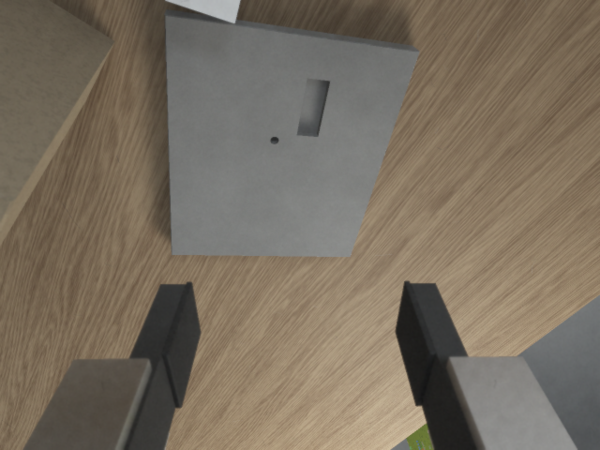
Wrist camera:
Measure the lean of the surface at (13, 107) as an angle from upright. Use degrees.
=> ~0 deg.
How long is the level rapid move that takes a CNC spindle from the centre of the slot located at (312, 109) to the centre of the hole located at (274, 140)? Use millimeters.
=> ~31mm.
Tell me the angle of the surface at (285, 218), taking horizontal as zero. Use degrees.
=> ~0 deg.
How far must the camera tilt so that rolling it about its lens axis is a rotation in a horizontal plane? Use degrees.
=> ~41 deg.
